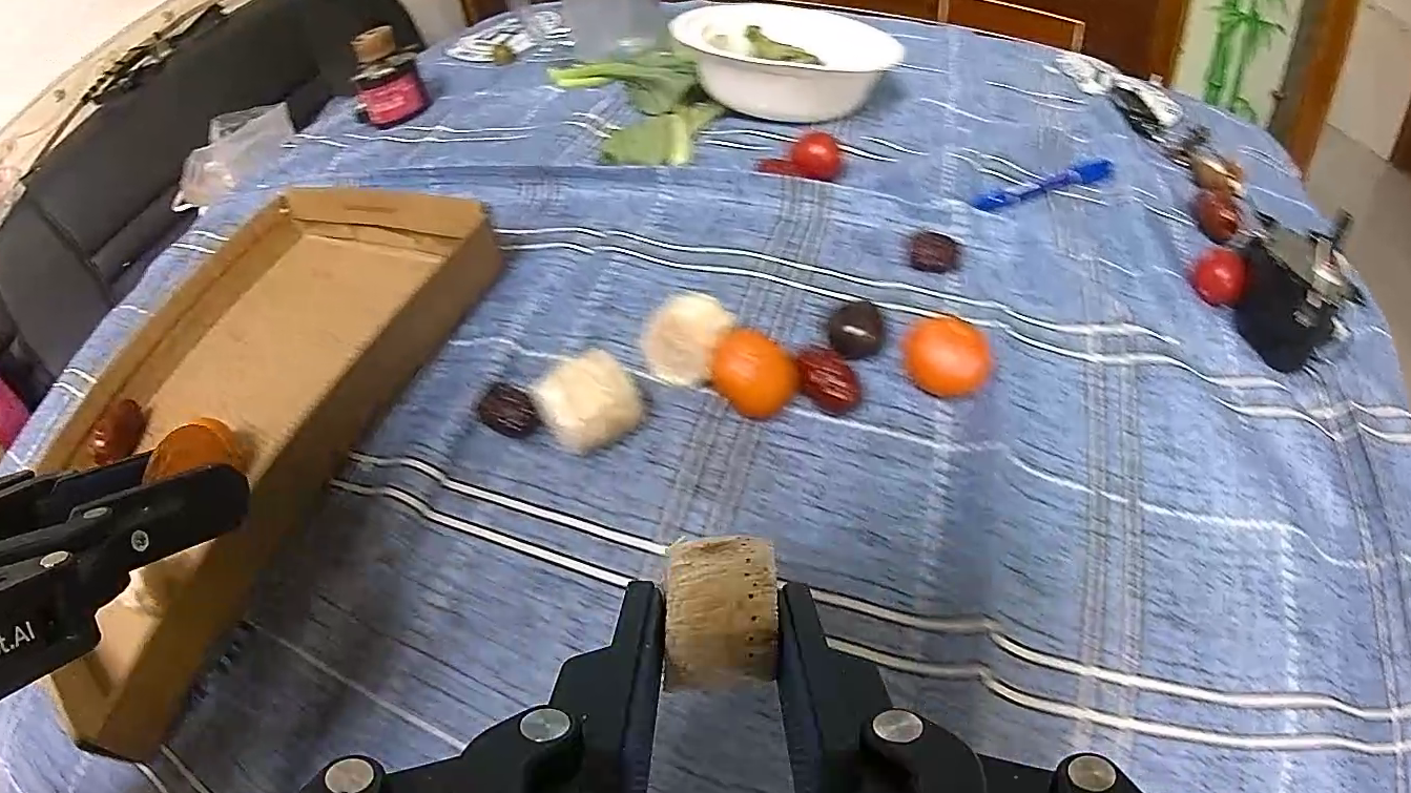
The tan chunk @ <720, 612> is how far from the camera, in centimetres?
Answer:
10.2 cm
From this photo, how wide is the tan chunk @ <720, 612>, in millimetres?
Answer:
19 mm
